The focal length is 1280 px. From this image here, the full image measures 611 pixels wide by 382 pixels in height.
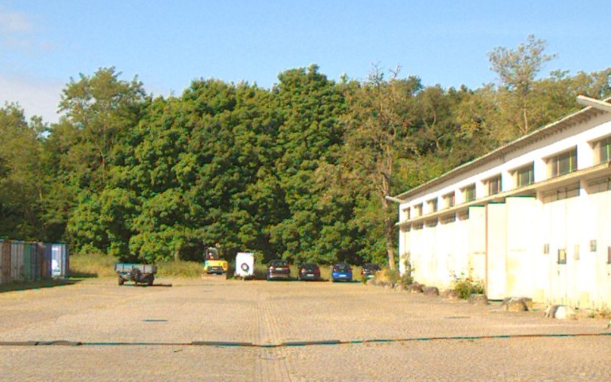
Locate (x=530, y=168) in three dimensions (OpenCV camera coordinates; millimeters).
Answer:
(8196, -757, 47319)

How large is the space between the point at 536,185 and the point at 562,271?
3400mm

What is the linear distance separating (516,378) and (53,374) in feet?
21.2

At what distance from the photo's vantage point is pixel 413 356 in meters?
21.9

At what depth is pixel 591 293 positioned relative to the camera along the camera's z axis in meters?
38.5

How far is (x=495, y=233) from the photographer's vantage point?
49908 millimetres

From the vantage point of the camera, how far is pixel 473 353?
72.7ft

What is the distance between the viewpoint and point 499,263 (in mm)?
49809

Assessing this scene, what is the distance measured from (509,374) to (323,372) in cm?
283

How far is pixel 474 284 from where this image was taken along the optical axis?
50.6 metres

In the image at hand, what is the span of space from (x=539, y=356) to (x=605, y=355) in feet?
3.47

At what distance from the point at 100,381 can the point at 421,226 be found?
193ft

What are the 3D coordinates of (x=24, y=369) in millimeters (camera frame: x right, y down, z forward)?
(-4172, 2531, 18794)

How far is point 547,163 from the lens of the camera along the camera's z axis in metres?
44.7

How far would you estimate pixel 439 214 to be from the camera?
67029 millimetres

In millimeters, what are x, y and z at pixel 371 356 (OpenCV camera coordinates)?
(1156, 2739, 22318)

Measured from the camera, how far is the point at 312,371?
63.5ft
